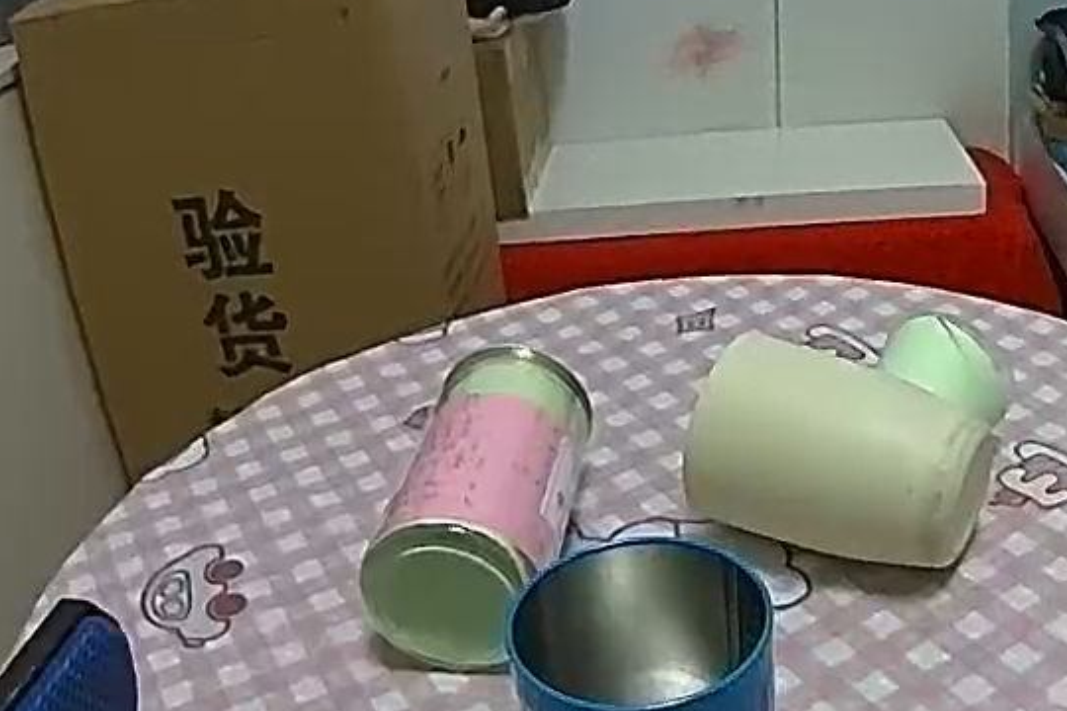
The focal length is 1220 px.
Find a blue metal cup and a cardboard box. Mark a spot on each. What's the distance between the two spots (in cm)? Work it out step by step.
Blue metal cup: pixel (641, 668), depth ≈ 30.7 cm
Cardboard box: pixel (520, 44), depth ≈ 170.1 cm
Offset across the image ≈ 44.7 cm
Depth offset = 170.1 - 30.7 = 139.4 cm
Total distance = sqrt(offset across the image^2 + depth offset^2) = sqrt(44.7^2 + 139.4^2) = 146.4 cm
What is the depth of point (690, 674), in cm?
30.7
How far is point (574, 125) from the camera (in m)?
1.92
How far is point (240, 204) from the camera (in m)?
1.24
